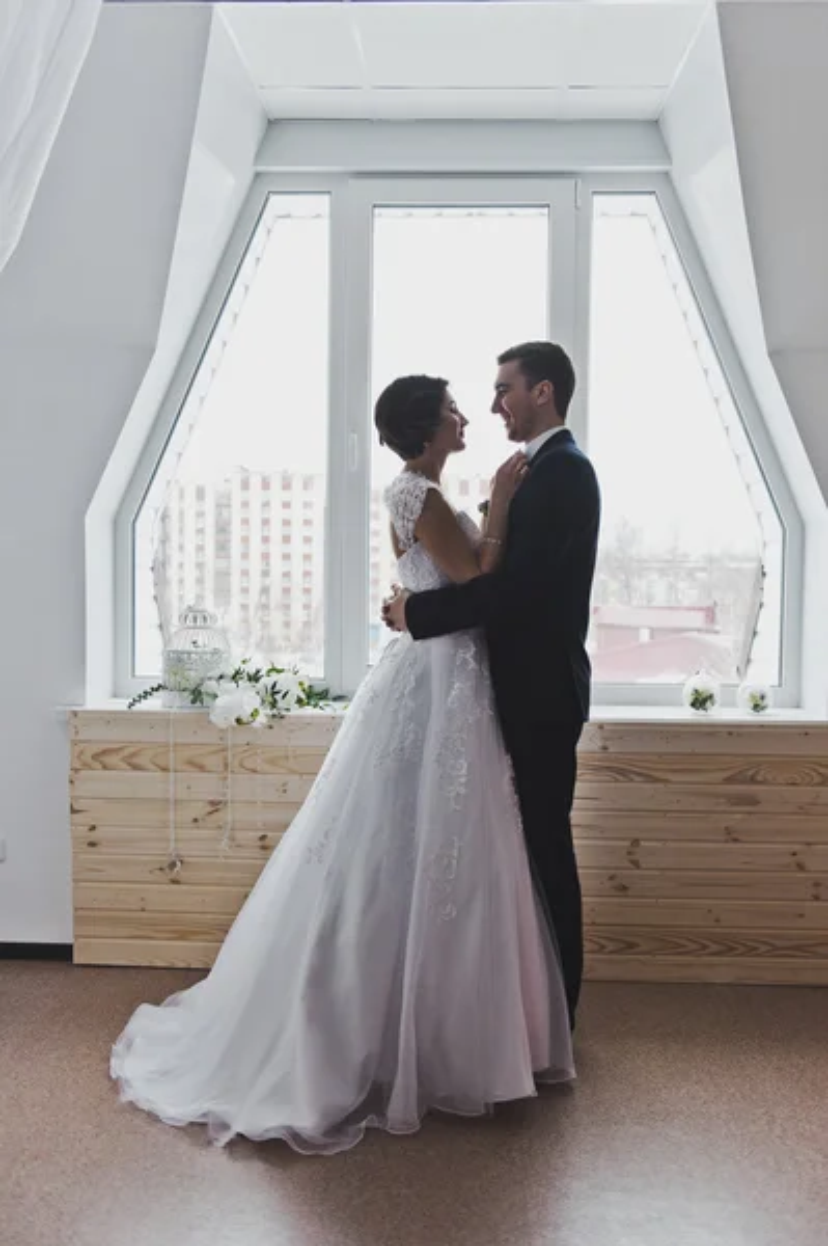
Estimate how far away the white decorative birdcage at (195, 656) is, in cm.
353.7
